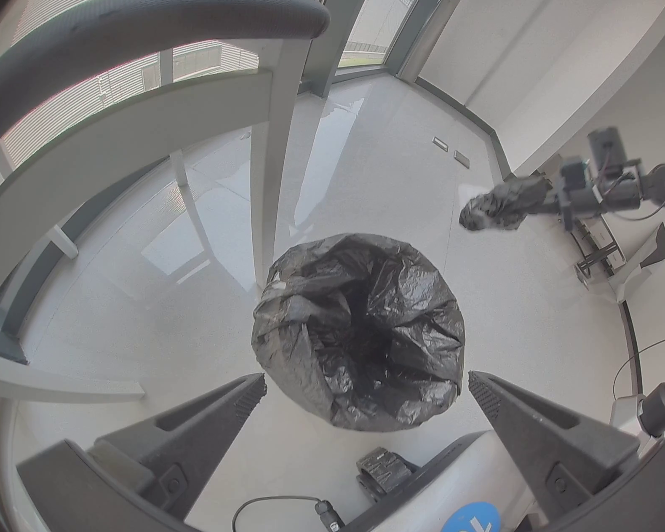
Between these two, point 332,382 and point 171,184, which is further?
point 171,184

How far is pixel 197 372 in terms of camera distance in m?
0.34

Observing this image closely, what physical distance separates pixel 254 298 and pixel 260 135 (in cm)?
34.1

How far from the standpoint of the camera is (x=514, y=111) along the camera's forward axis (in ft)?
4.93

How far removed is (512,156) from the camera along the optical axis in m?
1.26

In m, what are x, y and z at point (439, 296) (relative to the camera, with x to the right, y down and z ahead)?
(0.129, 0.037, 0.243)

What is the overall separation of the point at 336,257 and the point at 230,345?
0.942 feet

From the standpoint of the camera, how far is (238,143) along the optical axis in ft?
2.14

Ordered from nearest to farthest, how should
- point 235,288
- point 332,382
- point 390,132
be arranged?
point 332,382, point 235,288, point 390,132

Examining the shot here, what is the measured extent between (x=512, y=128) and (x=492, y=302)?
6.578 ft

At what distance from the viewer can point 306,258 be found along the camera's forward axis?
23.6 cm

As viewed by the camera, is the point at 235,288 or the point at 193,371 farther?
the point at 235,288

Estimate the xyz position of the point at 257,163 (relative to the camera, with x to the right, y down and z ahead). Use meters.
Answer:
(-0.075, -0.099, 0.198)

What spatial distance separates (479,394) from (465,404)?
0.56 metres

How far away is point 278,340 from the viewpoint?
0.19m

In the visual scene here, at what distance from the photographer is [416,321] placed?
231 millimetres

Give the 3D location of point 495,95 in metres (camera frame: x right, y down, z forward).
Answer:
(1.659, -1.857, 1.550)

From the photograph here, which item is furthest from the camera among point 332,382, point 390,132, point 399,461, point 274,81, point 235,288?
point 390,132

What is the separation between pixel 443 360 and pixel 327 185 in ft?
1.98

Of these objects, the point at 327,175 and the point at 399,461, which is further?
the point at 327,175

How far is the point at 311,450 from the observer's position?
1.090ft

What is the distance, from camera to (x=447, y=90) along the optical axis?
5.828 feet

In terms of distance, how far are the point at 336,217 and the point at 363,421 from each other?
1.719 feet
